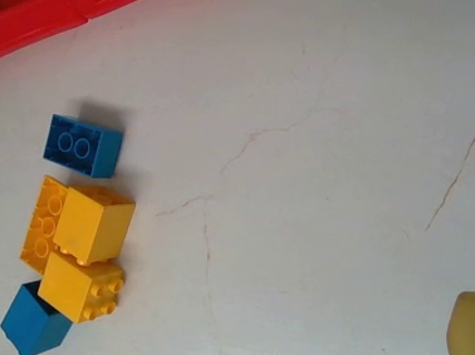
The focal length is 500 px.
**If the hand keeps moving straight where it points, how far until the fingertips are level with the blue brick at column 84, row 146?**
22.0 cm.

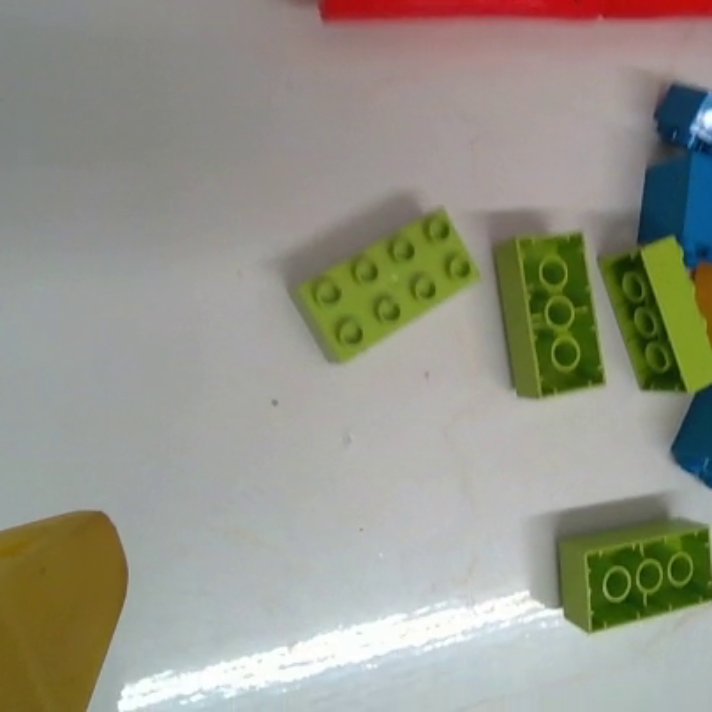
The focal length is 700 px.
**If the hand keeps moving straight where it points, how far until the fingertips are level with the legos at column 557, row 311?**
17.9 cm.

